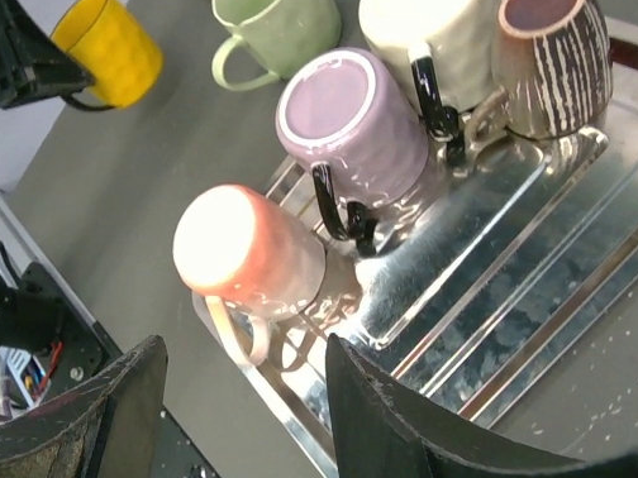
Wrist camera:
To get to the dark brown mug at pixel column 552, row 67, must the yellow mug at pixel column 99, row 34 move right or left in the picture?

Right.

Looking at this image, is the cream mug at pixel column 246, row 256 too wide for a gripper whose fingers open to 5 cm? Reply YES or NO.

YES.

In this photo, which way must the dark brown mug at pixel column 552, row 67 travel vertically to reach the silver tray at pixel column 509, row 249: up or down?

Down.

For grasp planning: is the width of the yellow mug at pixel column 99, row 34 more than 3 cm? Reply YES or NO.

YES.

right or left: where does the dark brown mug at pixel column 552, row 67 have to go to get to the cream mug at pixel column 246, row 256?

Left.

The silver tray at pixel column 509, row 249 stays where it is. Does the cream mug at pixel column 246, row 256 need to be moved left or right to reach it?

Right.

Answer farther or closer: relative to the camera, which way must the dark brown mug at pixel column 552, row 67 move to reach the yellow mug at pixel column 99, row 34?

Farther.

